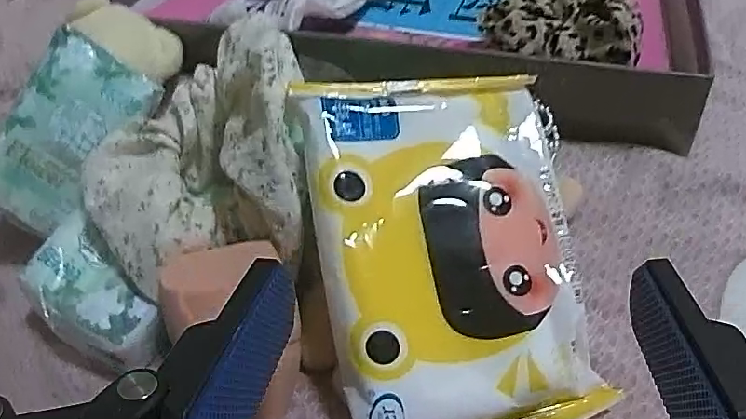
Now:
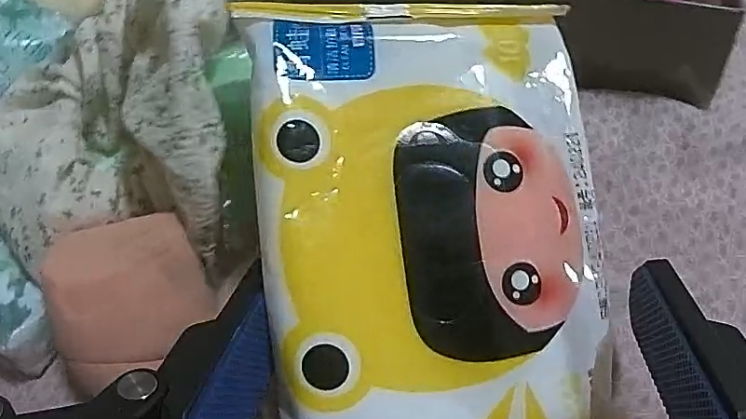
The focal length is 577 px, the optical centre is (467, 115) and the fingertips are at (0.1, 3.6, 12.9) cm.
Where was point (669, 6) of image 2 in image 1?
[651, 76]
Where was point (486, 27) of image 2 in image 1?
[477, 96]
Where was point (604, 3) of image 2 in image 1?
[597, 74]
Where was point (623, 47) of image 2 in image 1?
[615, 108]
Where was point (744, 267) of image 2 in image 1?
[713, 280]
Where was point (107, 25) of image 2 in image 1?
[201, 91]
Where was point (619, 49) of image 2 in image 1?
[611, 110]
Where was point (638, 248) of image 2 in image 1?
[627, 267]
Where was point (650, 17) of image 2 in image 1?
[636, 84]
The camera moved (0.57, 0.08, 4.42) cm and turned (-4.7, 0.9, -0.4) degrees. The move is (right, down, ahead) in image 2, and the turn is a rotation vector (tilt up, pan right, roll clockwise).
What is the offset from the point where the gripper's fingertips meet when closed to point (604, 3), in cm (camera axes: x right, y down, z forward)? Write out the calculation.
In image 1: (597, 74)
Lens distortion: too large to triangulate
Estimated depth ≈ 16.0 cm
Right of the camera ≈ 4.0 cm
Down from the camera ≈ -3.2 cm
From the fingertips = (right, down, depth) - fingertips = (4.0, -3.2, 16.0) - (0.1, 3.6, 12.9) = (3.9, -6.8, 3.1) cm
Between the fingers? no
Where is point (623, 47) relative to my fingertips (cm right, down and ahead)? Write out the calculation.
In image 1: (615, 108)
Lens distortion: small
Corrected for the turn = (615, 108) rotated by (4.7, -0.9, 0.4) degrees = (606, 62)
Shift in x = 606 - 623 = -17 px
Pixels from centre = 606 - 467 = 139 px
Depth = (focal length · move right - pixels from centre · move ahead) / shift = (577 · 0.57 - 139 · 4.42) / (-17) = (328.89 - 614.38) / (-17) = -285.49 / (-17) = 16.8 cm
Right of the camera ≈ 4.7 cm
Down from the camera ≈ -2.0 cm
From the fingertips = (right, down, depth) - fingertips = (4.7, -2.0, 16.8) - (0.1, 3.6, 12.9) = (4.6, -5.6, 3.9) cm
Between the fingers? no
